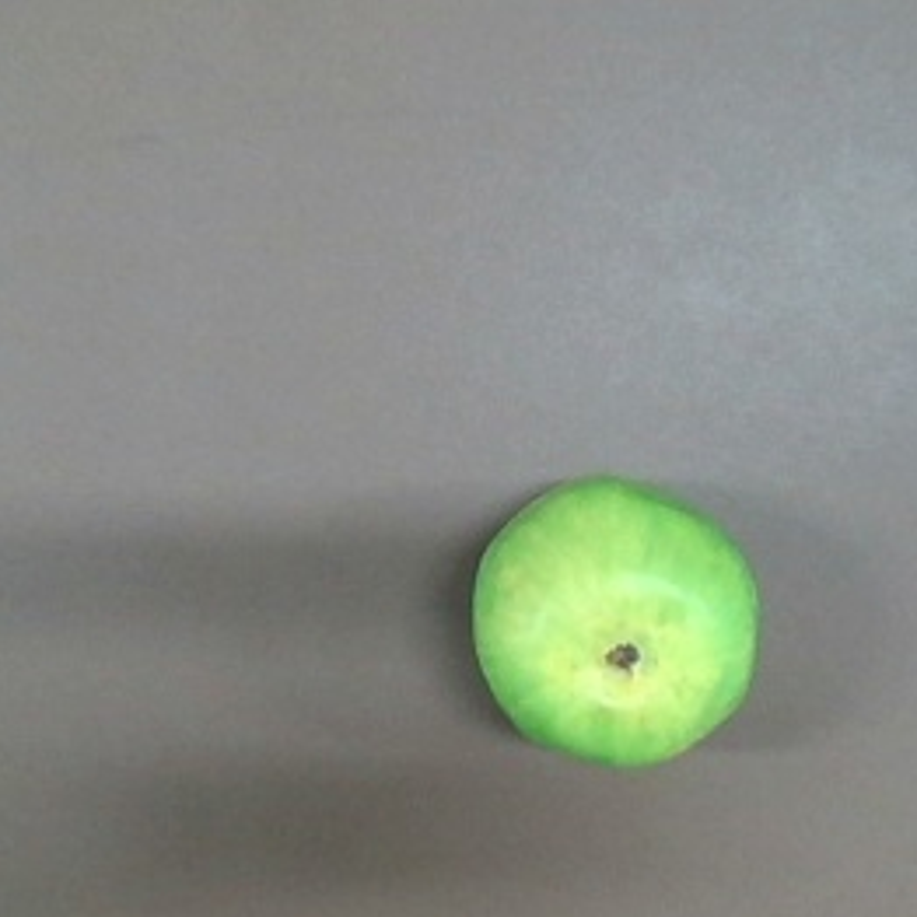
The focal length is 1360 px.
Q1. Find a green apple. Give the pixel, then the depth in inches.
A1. x=617, y=624, 13 inches

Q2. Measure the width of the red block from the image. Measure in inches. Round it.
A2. not in the image

